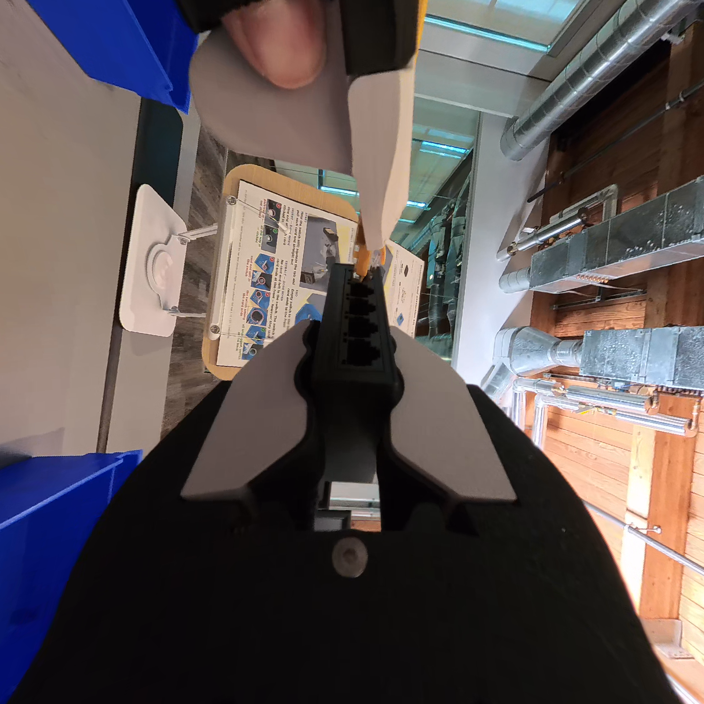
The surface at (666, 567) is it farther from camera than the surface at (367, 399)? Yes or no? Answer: Yes
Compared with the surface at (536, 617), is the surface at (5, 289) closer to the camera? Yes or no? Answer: No
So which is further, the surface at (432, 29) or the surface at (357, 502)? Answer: The surface at (357, 502)
